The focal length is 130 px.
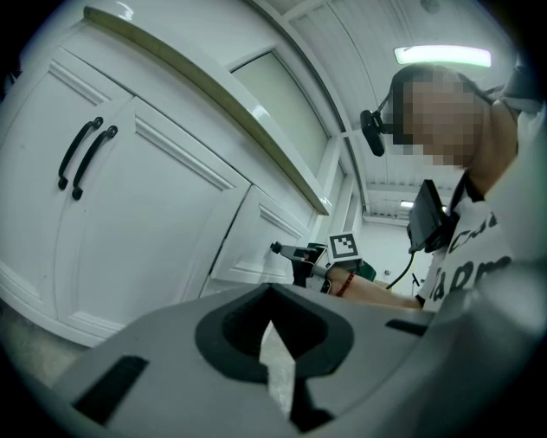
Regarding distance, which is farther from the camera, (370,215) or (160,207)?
(370,215)

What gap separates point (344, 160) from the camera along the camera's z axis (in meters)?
2.32

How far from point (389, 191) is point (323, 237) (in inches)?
89.23

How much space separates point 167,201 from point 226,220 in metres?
0.12

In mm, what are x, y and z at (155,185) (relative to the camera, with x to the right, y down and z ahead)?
(-190, -55, 164)

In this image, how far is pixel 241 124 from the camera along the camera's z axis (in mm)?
247

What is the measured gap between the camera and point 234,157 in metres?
0.26

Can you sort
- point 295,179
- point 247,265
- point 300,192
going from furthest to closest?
point 300,192 → point 295,179 → point 247,265

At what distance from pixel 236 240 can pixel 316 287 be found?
201 mm

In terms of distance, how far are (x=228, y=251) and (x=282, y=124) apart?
56.56 inches

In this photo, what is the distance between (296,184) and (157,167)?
359 millimetres

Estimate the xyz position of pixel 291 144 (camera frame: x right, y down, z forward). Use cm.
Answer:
(4.7, -19.8, 31.5)

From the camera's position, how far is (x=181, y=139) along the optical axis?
178mm

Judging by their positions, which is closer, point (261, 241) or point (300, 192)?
point (261, 241)

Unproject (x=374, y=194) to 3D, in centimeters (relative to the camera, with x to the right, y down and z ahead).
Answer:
(279.4, -69.3, 307.0)

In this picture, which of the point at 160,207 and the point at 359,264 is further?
the point at 359,264

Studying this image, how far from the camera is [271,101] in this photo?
3.465ft

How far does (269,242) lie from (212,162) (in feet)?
0.80

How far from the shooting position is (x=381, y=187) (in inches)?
106.83

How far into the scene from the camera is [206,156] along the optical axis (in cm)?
21.6

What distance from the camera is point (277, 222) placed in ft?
1.19

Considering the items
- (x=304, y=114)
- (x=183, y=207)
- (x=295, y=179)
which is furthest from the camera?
(x=304, y=114)

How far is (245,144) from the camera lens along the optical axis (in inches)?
10.51
